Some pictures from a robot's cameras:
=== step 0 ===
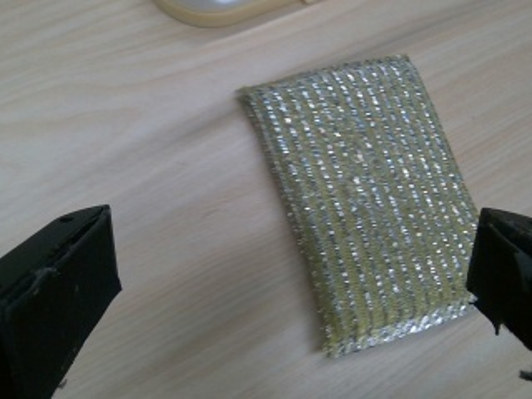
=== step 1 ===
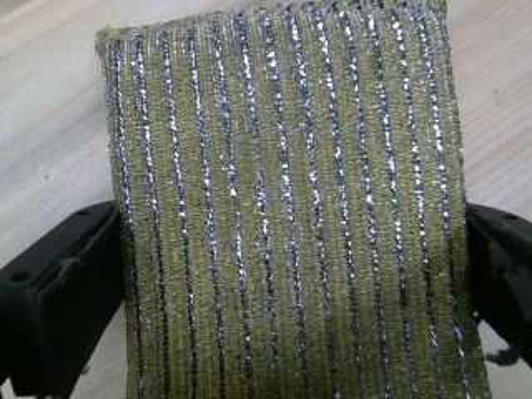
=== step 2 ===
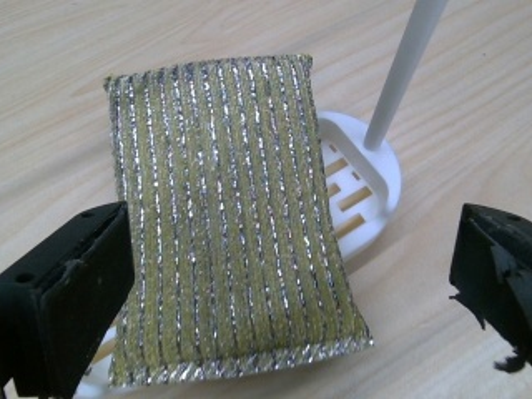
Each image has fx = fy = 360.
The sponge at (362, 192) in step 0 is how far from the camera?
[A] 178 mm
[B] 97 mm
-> A
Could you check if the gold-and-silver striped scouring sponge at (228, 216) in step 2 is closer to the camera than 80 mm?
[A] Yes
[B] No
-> B
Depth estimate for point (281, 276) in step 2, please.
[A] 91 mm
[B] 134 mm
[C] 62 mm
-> B
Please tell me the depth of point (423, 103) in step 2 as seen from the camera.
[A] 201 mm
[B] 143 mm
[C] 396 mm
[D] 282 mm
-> A
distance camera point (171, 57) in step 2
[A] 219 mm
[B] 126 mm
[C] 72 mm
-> A
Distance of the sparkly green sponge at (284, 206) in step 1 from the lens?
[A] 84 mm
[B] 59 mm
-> A
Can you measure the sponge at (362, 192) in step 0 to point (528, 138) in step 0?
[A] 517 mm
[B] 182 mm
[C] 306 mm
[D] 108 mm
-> D
